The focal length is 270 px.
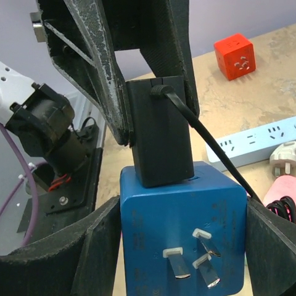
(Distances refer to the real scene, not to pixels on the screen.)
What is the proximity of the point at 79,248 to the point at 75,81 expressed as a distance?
0.099 metres

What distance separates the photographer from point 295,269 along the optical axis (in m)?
0.067

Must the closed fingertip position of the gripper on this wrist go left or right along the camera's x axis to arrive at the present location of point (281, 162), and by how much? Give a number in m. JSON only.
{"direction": "right", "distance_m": 0.151}

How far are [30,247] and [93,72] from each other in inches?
3.54

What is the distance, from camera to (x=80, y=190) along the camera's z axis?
1.481 ft

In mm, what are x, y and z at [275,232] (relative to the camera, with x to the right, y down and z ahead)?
(42, 28, 83)

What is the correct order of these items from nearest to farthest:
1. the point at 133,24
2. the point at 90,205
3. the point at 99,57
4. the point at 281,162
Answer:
1. the point at 99,57
2. the point at 133,24
3. the point at 281,162
4. the point at 90,205

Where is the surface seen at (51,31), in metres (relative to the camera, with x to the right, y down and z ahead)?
(-0.053, -0.065, 0.159)

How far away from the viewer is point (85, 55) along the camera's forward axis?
0.144 m

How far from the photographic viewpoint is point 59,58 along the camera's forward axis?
160 mm

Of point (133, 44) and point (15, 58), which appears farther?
point (15, 58)

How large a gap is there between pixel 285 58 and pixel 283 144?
25.8cm

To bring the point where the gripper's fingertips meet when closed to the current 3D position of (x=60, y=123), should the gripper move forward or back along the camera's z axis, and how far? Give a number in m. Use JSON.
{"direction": "forward", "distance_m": 0.278}

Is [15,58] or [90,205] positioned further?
[15,58]

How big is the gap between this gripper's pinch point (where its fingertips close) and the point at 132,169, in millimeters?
32

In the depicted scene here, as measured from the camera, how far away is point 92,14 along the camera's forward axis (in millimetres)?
116

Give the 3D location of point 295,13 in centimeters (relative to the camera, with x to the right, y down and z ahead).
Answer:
(34.0, -31.2, 57.6)

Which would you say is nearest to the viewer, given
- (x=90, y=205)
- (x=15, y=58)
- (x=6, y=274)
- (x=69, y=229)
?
(x=6, y=274)

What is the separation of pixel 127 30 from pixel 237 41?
41.8cm

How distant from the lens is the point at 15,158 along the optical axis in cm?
60.7

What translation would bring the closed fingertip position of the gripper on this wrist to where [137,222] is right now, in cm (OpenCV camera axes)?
(-2.4, 0.3, -3.1)

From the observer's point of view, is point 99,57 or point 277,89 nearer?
point 99,57

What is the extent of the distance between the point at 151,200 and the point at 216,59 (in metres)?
0.491

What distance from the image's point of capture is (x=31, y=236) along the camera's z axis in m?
0.423

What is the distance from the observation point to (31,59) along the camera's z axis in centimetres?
68.4

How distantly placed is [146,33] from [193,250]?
0.111 metres

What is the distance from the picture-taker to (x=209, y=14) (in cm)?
59.1
